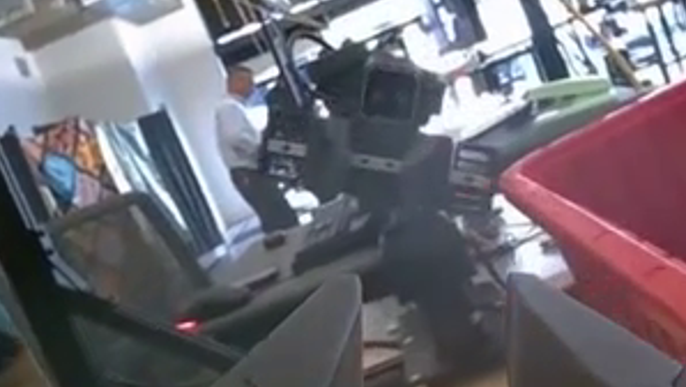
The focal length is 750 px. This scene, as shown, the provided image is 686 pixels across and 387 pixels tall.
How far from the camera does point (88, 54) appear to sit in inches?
209.95

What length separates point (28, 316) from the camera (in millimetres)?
733

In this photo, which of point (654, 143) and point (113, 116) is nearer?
point (654, 143)

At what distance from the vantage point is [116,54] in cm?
536.7

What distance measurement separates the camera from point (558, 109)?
1.07 m

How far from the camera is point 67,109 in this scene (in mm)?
5322

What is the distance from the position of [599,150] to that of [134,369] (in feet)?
1.69

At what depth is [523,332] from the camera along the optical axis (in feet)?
0.32

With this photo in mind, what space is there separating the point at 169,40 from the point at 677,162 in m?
5.27

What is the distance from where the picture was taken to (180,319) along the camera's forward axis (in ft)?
3.73

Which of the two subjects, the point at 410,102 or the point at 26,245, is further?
the point at 26,245

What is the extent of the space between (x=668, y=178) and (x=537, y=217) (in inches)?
6.07

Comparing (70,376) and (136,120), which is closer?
(70,376)

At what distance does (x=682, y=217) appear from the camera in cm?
54.5

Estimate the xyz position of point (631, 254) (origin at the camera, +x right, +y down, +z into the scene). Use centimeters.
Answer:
(11.1, 2.3, 28.3)

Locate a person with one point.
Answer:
(245, 132)

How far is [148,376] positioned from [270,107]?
1.194ft

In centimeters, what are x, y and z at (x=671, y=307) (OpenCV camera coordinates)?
(10.2, 3.5, 22.8)
